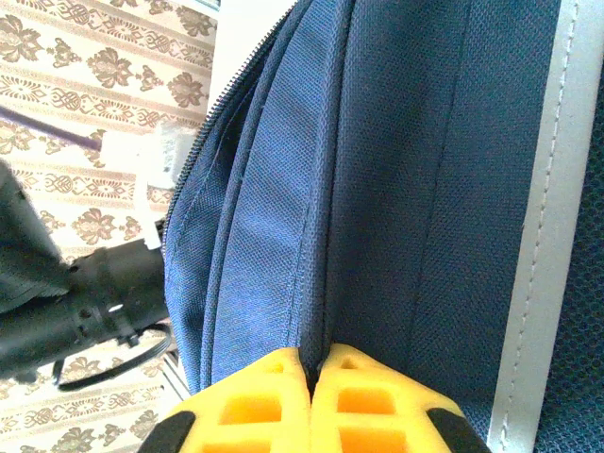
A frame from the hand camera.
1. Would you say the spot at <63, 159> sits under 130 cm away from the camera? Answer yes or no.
yes
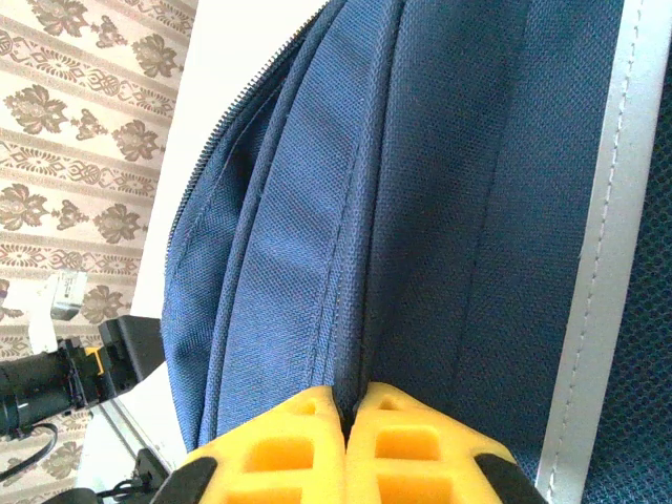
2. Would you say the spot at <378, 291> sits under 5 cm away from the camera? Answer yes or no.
no
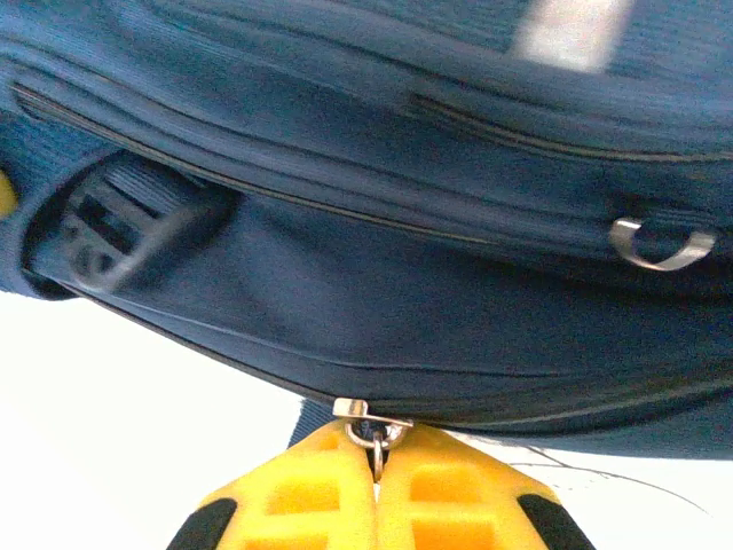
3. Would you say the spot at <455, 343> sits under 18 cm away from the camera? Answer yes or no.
yes
